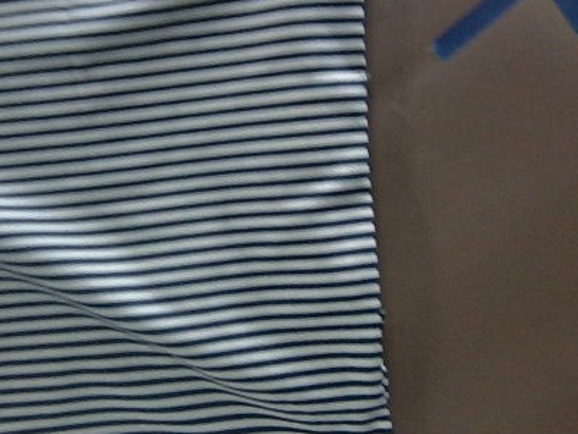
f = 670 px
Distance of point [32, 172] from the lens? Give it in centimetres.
29.4 centimetres or so.
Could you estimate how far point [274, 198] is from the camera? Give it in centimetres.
The camera is 29.7 centimetres from point [274, 198].
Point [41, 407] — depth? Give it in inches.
It's roughly 12.2 inches from the lens.
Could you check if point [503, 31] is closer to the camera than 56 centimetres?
Yes.
